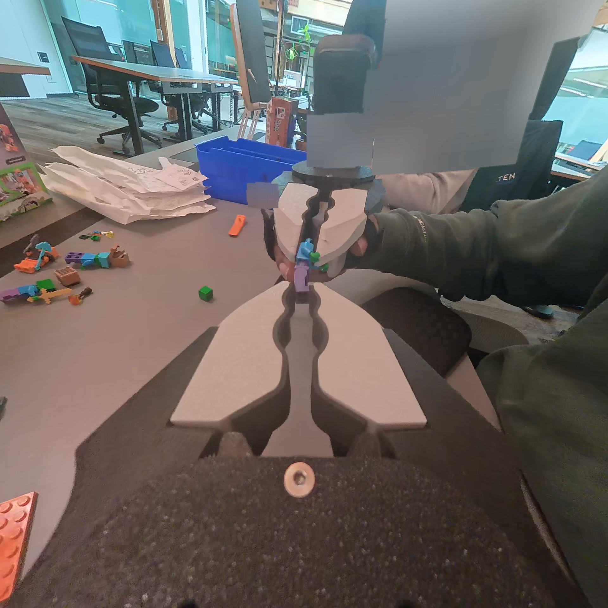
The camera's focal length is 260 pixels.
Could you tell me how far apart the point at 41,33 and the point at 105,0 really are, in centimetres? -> Close to 108.4 centimetres.
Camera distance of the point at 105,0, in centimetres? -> 391.9 centimetres.
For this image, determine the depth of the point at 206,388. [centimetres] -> Depth: 7.1 centimetres.
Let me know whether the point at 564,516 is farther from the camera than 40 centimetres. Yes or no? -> no
